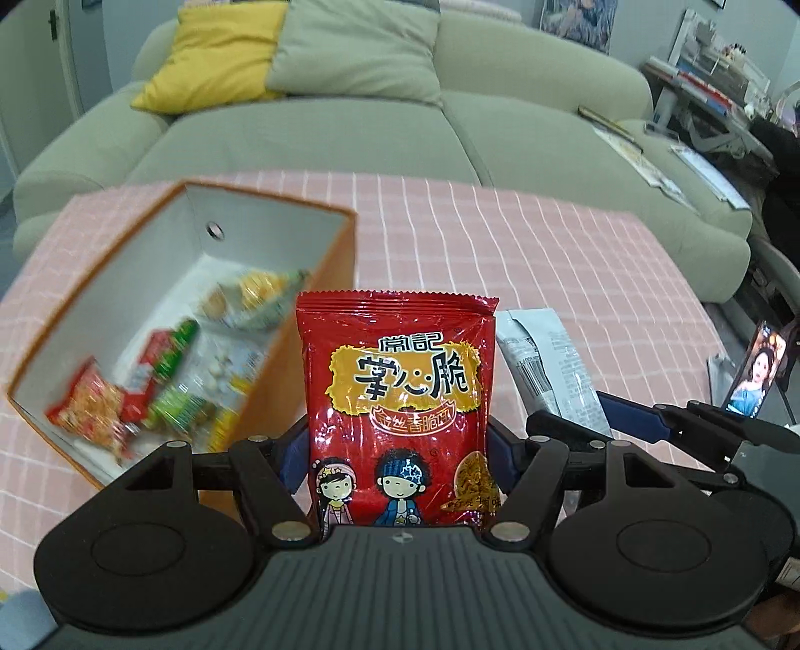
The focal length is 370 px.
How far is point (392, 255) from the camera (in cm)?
45.5
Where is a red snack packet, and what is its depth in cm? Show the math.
Pixel: (398, 369)
Edges: (308, 414), (489, 405)
Size in pixels = sqrt((489 - 308)^2 + (414 - 405)^2) = 181 px
Real size: about 6.6 cm
Depth = focal length * real size / size in pixels = 370 * 6.6 / 181 = 13.5 cm
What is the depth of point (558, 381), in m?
0.19
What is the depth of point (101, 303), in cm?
26.5
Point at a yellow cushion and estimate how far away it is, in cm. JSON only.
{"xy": [223, 48], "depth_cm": 66.7}
